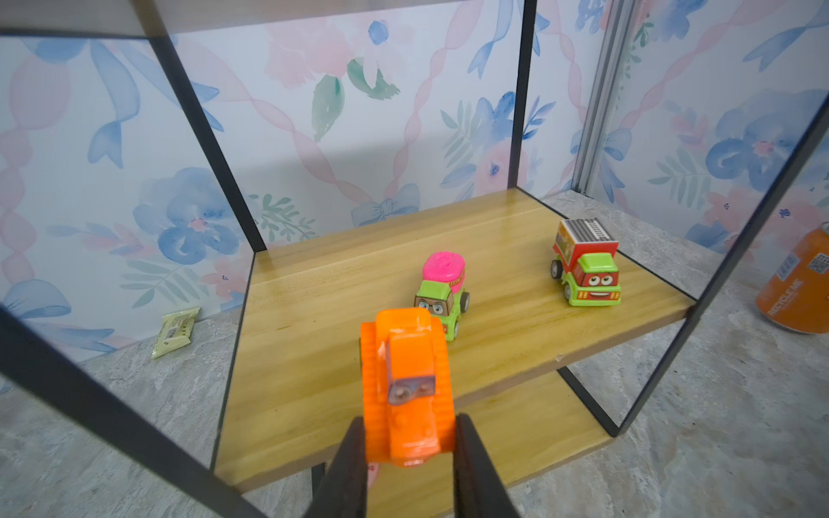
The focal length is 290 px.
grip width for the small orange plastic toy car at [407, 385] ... 2.8 cm
